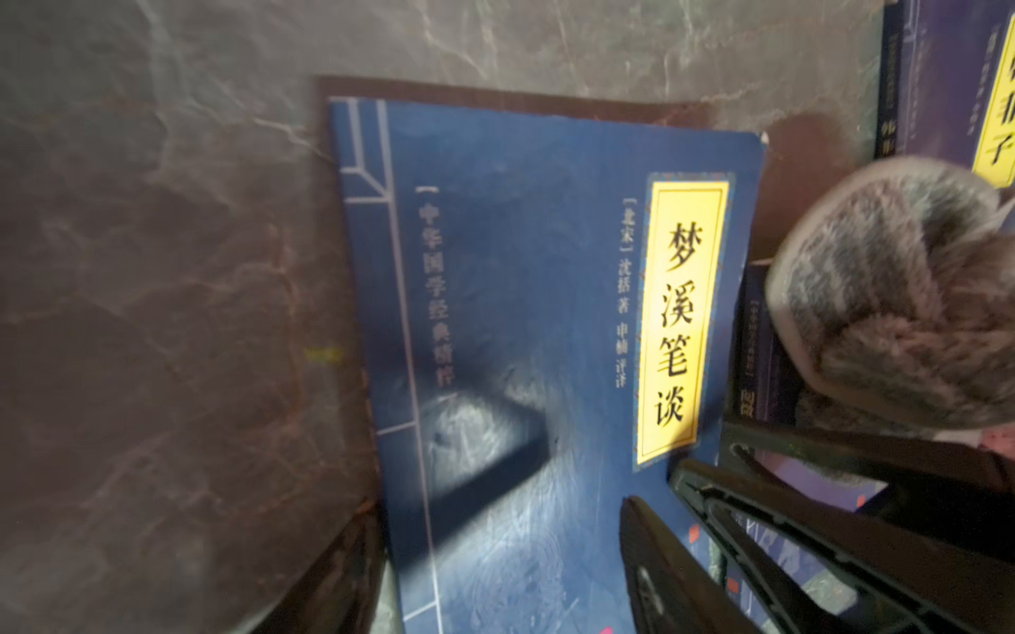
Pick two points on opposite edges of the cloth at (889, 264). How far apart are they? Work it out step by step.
Real size ≈ 9.9 cm
Endpoints: (889, 158), (889, 422)
Apparent size = 422 − 158 = 264 px
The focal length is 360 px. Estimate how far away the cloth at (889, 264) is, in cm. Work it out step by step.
Depth = focal length × real size / apparent size = 360 × 9.9 / 264 = 13.5 cm
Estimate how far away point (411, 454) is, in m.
0.09
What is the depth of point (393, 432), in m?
0.09
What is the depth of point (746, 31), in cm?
13.8
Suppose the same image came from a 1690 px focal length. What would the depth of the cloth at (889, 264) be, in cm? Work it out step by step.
Depth = focal length × real size / apparent size = 1690 × 9.9 / 264 = 63.4 cm
